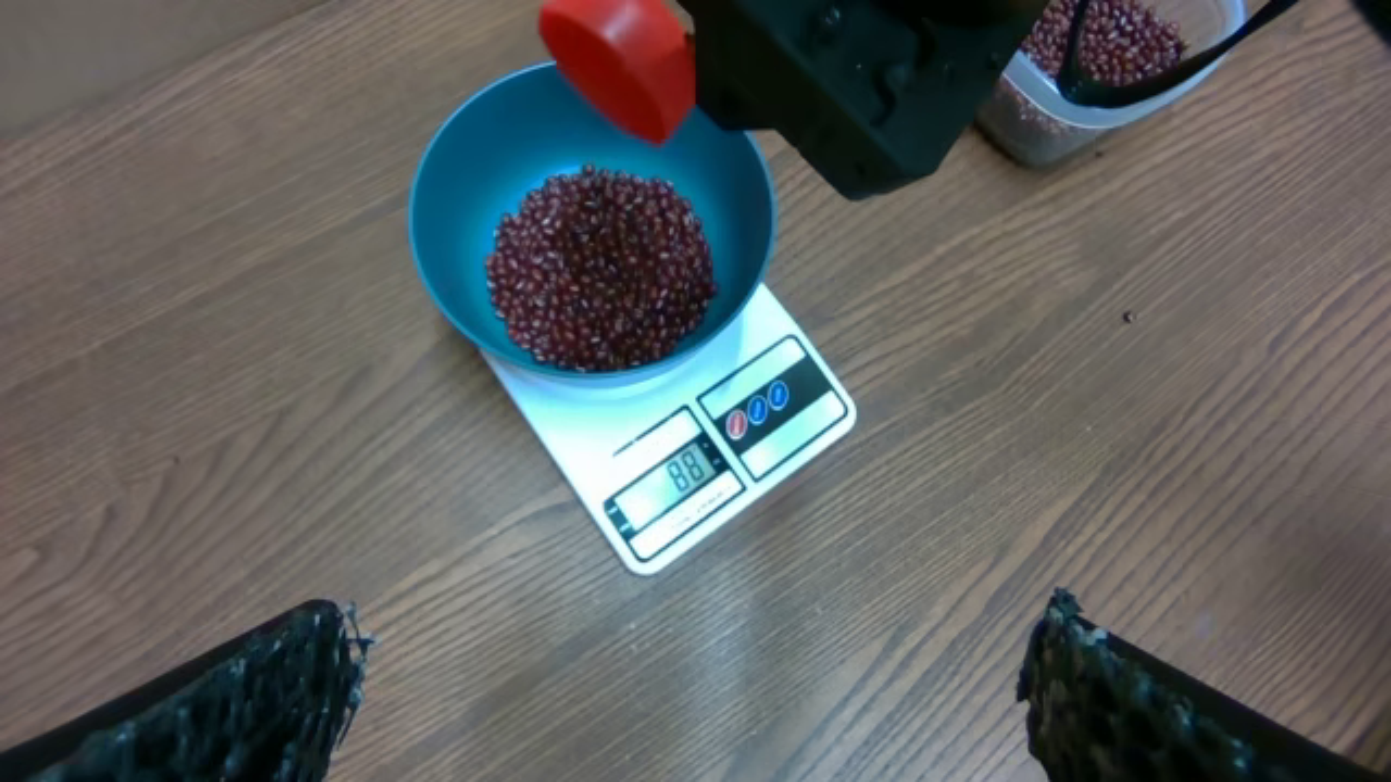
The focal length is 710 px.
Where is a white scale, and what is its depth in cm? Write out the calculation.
Location: (674, 446)
Opposite edges: (563, 471), (791, 319)
Span in pixels = sqrt((791 - 563)^2 + (471 - 319)^2) = 274 px
Actual span: about 15.1 cm
Distance from the camera = focal length * actual span / span in pixels = 710 * 15.1 / 274 = 39.1 cm
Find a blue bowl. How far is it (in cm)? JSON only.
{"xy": [524, 133], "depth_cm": 36.6}
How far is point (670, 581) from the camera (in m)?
0.373
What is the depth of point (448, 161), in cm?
33.7
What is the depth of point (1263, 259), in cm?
45.9
